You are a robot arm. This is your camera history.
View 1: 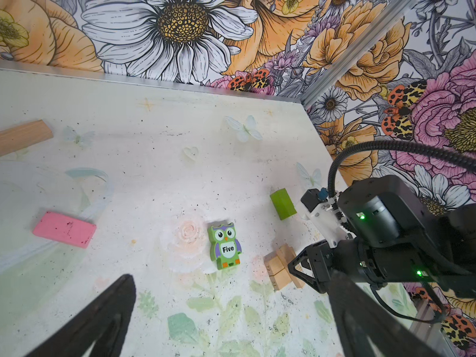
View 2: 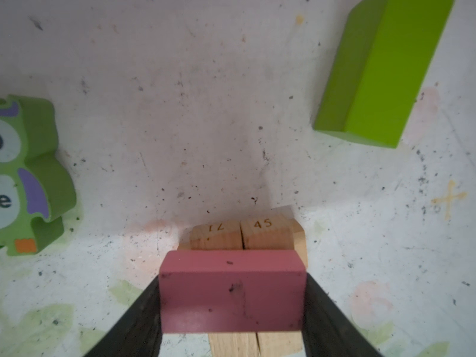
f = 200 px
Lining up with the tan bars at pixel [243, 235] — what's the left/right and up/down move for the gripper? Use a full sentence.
In the plane perpendicular to the gripper's axis, the tool must move to align with the tan bars at pixel [243, 235] by 0.6cm to the right and 1.8cm up.
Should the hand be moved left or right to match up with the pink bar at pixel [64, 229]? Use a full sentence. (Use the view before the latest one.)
To bring the tool in line with the pink bar at pixel [64, 229], nudge it left.
